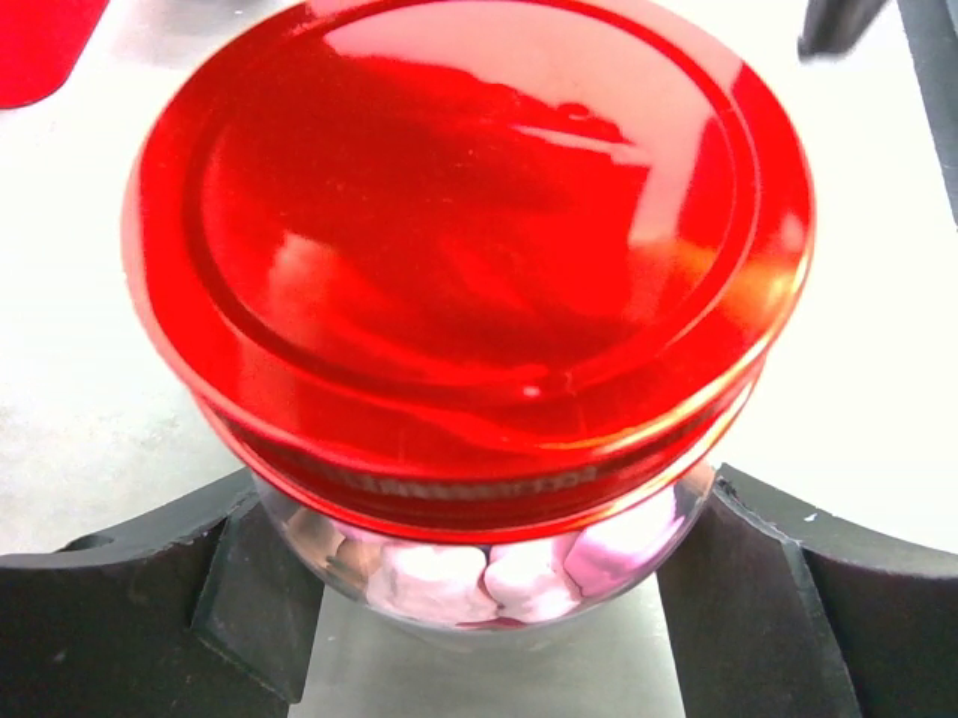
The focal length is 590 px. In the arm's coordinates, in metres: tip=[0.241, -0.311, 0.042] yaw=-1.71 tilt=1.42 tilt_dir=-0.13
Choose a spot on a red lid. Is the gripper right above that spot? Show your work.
Red lid: pixel (467, 258)
Where the gripper would land: (490, 435)
Offset right in the image ≈ 0.005 m (as if seen from straight overhead; perspective puts the point's pixel left of the landing spot)
Offset up in the image ≈ -0.028 m (as if seen from straight overhead; perspective puts the point's pixel above the landing spot)
Image right, in the arm's axes = (cos(yaw), sin(yaw)) = (cos(-1.71), sin(-1.71)) = (-0.139, -0.990)
Image up, in the arm's axes = (-sin(yaw), cos(yaw)) = (0.990, -0.139)
Move = offset right · image right + offset up · image up = 0.005 · (-0.139, -0.990) + (-0.028) · (0.990, -0.139) = (-0.028, -0.001) m
New position = tip + move = (0.241, -0.311) + (-0.028, -0.001) = (0.213, -0.312) m
Length of the move = √((-0.028)² + (-0.001)²) = 0.028 m
Lined up (within 0.02 m)? 0.028 ≥ 0.02, so no
